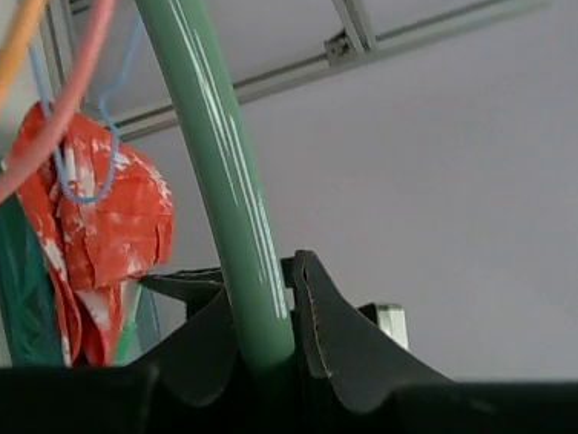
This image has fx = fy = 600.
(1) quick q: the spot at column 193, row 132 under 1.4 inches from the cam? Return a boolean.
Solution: false
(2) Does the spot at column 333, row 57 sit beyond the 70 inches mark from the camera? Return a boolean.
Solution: false
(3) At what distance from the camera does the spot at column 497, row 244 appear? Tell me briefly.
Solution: It's about 35.6 inches away.
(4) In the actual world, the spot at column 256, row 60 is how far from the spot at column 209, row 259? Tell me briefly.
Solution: Around 13.8 inches.
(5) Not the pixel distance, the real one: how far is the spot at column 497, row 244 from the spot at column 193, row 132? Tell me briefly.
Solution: Roughly 35.1 inches.
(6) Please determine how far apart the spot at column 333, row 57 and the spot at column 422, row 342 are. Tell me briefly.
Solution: About 17.6 inches apart.
